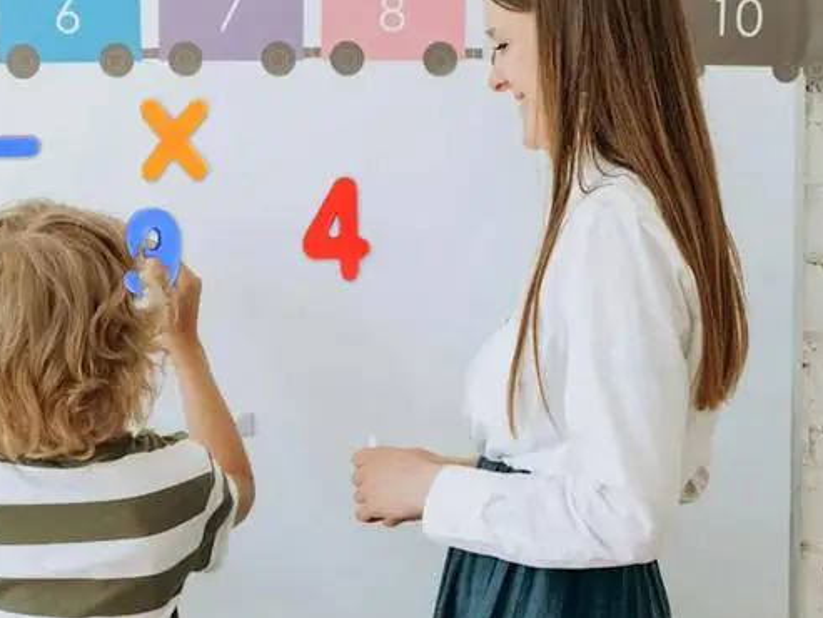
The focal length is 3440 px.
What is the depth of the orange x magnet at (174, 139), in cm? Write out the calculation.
Endpoints: (153, 98), (153, 182)
Real size ≈ 10.3 cm
Size in pixels = 182 - 98 = 84 px
Distance = focal length · real size / size in pixels = 3440 · 10.3 / 84 = 421.8 cm
